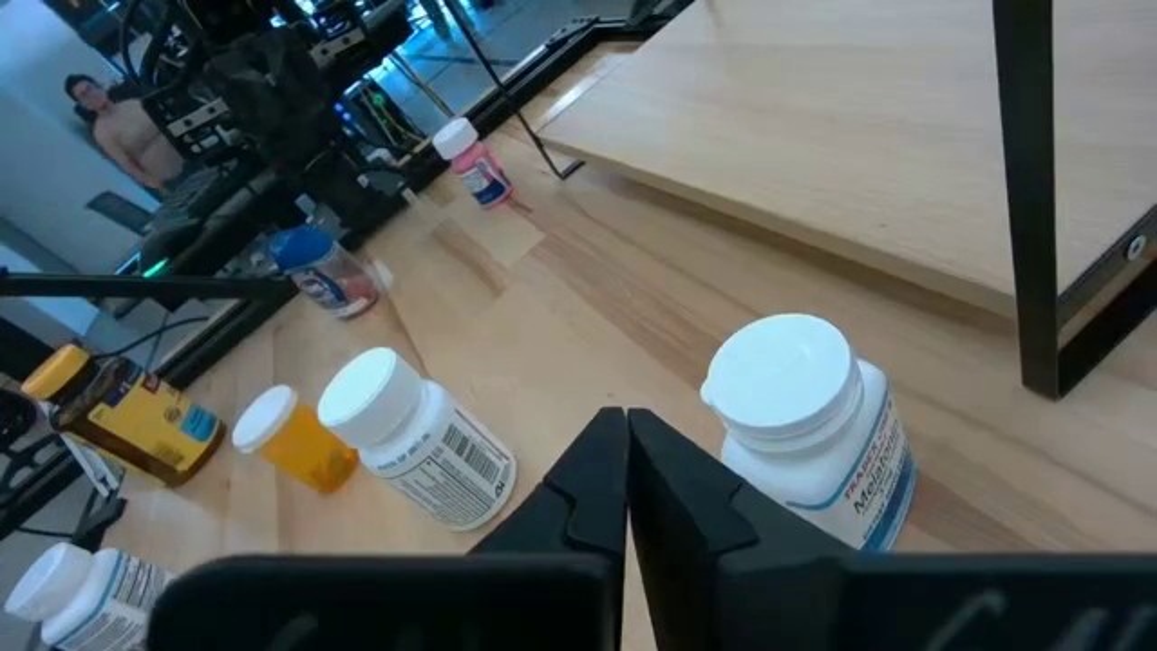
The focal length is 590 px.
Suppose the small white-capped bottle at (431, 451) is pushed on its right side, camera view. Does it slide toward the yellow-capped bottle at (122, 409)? yes
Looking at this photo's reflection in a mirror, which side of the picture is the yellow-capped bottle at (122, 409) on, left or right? right
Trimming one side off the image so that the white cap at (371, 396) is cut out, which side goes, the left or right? left
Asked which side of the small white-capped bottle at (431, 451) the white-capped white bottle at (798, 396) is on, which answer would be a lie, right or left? left
